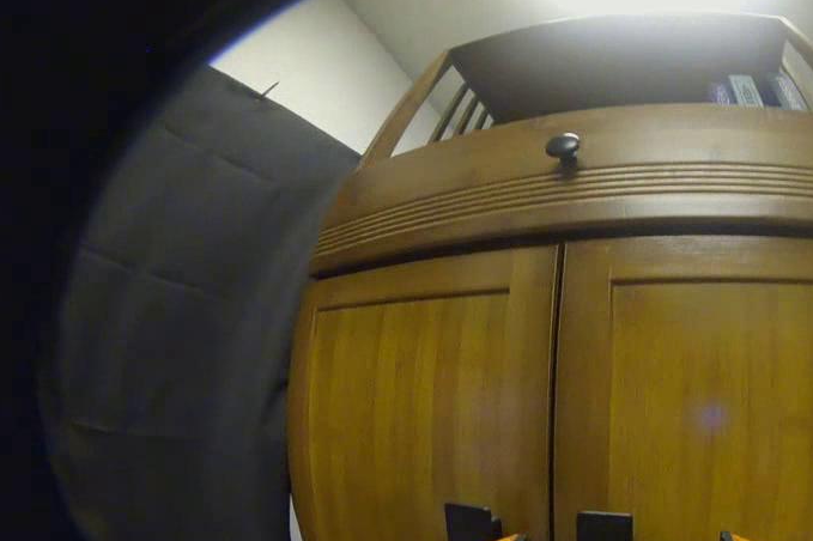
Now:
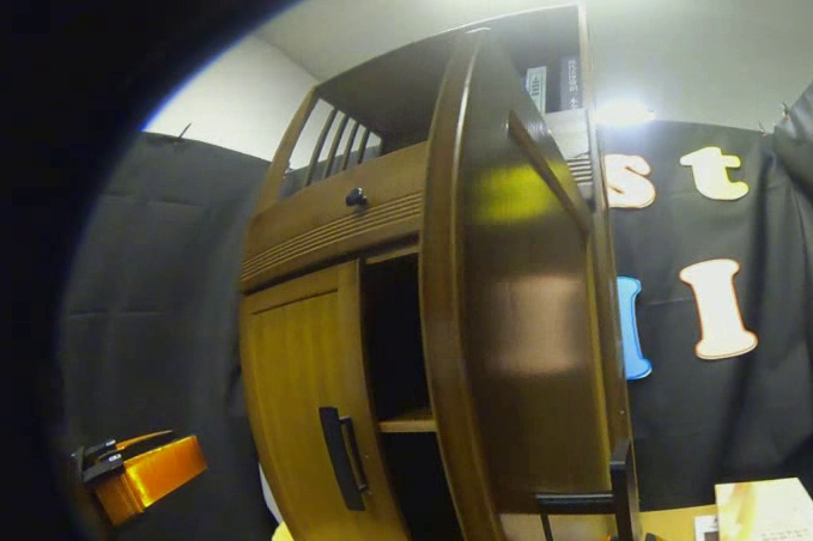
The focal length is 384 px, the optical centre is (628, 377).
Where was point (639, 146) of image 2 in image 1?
hidden
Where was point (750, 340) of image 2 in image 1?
out of view
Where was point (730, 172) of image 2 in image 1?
out of view
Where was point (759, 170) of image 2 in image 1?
out of view
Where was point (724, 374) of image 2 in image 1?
out of view
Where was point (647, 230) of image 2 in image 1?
hidden
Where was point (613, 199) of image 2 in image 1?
hidden
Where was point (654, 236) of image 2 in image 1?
hidden
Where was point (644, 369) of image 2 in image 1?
hidden
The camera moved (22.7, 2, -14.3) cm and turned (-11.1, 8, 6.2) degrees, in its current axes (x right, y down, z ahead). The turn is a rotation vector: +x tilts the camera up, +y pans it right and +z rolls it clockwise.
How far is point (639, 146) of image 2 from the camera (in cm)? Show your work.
In image 1: hidden, so can't triangulate
Estimated depth ≈ 113.6 cm
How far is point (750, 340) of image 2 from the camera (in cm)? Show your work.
In image 1: out of view, so can't triangulate
Estimated depth ≈ 108.7 cm
